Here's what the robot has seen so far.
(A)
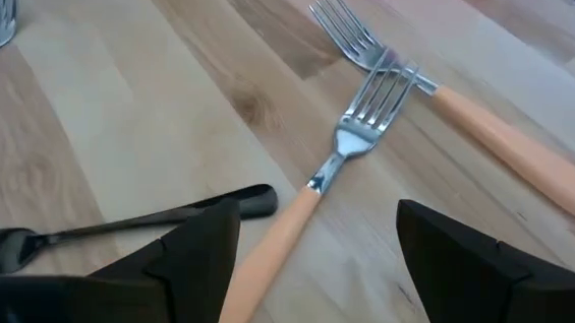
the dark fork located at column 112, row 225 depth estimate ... 6.4 inches.
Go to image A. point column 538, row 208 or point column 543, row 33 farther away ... Point column 543, row 33.
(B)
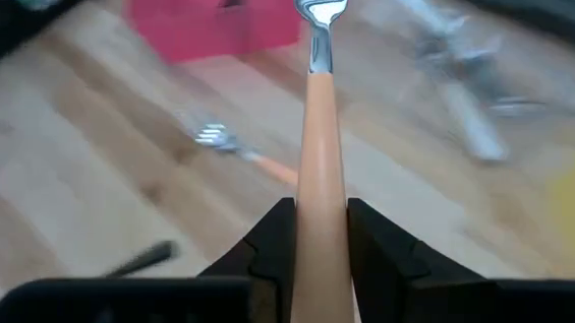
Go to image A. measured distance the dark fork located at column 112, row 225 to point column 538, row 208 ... 8.2 inches.
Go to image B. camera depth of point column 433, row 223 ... 11.1 inches.
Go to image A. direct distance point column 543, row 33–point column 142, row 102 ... 10.1 inches.
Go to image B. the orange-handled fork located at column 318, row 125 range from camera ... 4.5 inches.
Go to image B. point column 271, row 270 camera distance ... 2.5 inches.
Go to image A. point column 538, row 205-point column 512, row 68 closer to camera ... Point column 538, row 205.
